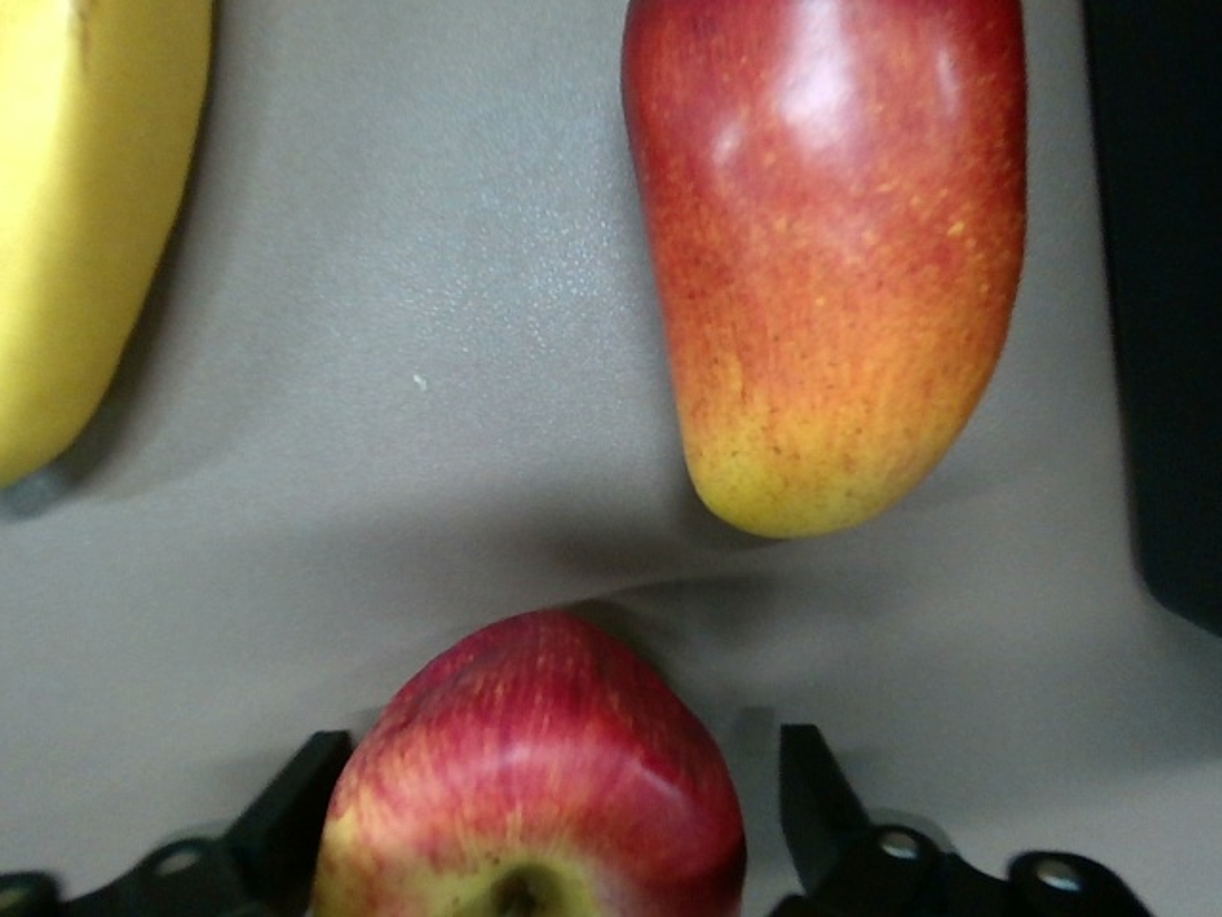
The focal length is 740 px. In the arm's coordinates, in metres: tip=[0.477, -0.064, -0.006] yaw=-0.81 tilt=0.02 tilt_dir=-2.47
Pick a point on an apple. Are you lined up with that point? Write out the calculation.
Apple: pixel (529, 774)
Spot straight below the gripper: (570, 744)
Offset right in the image: about -0.001 m
Offset up in the image: about 0.025 m, after correcting for the viewing angle (in raw pixels, the point is below the landing spot)
Image right, in the arm's axes = (cos(yaw), sin(yaw)) = (cos(-0.81), sin(-0.81)) = (0.689, -0.724)
Image up, in the arm's axes = (-sin(yaw), cos(yaw)) = (0.724, 0.689)
Move = offset right * image right + offset up * image up = -0.001 * (0.689, -0.724) + 0.025 * (0.724, 0.689) = (0.017, 0.018) m
Target = tip + move = (0.477, -0.064) + (0.017, 0.018) = (0.494, -0.046) m
Length of the move = sqrt(0.017^2 + 0.018^2) = 0.025 m
Lined up (within 0.02 m)? 0.025 >= 0.02, so no
